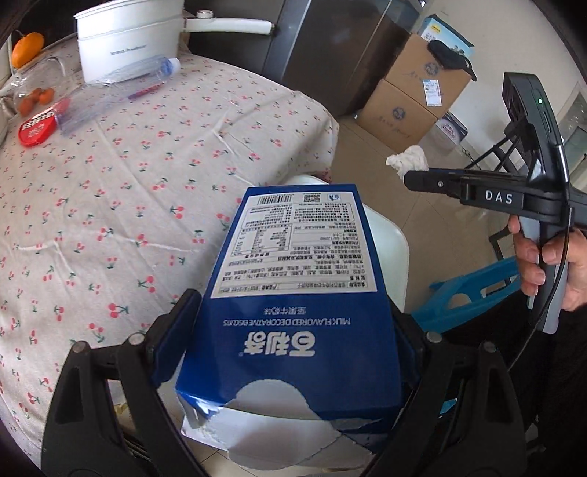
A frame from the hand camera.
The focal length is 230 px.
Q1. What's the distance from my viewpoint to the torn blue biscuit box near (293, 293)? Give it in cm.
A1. 9.7 cm

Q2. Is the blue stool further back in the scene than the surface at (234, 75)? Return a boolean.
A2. true

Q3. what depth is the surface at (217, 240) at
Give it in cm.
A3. 19.9 cm

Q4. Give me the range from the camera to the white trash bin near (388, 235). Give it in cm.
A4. 34.7 cm

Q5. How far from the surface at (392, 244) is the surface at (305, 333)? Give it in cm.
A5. 31.6 cm

